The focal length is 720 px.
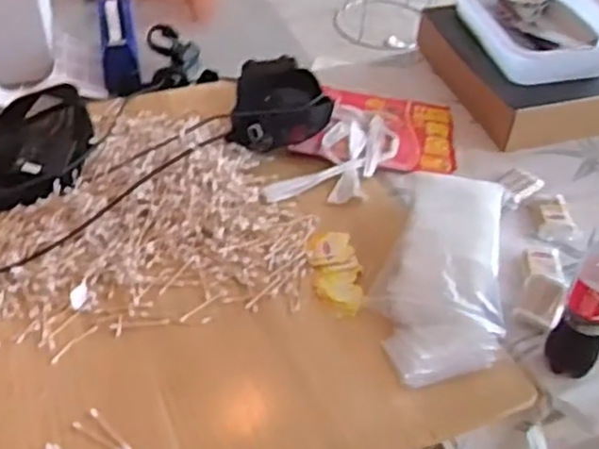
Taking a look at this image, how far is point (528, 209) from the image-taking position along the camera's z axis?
3.480 feet

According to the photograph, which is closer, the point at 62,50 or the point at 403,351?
the point at 403,351

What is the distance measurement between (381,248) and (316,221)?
0.352 feet

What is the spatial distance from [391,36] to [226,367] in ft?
5.45

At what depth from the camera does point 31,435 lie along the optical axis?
78.4 centimetres

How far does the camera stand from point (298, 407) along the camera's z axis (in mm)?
850

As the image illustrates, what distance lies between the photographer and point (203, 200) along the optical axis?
1.01 metres

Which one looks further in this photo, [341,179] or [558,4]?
[558,4]

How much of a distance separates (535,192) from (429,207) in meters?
0.20

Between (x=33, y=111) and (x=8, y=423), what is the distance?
1.751 feet

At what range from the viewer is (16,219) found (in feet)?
3.27

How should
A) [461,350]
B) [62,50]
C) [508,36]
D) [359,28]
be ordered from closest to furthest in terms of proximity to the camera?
[461,350], [508,36], [62,50], [359,28]

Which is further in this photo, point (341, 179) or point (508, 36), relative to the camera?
point (508, 36)

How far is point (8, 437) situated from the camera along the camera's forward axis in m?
0.78

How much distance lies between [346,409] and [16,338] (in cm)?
40.5

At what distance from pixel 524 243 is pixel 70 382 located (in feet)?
2.06

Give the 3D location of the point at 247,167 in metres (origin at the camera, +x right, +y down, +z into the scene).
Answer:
(-0.080, -0.088, 1.108)

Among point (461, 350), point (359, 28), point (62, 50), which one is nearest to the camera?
point (461, 350)

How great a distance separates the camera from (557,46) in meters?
1.14

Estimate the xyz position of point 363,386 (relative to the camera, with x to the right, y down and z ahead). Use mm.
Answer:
(77, 193, 860)

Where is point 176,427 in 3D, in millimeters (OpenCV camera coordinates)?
(-139, 230, 815)

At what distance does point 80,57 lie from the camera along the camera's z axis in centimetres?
137.2

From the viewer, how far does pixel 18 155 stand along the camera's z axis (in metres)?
1.03
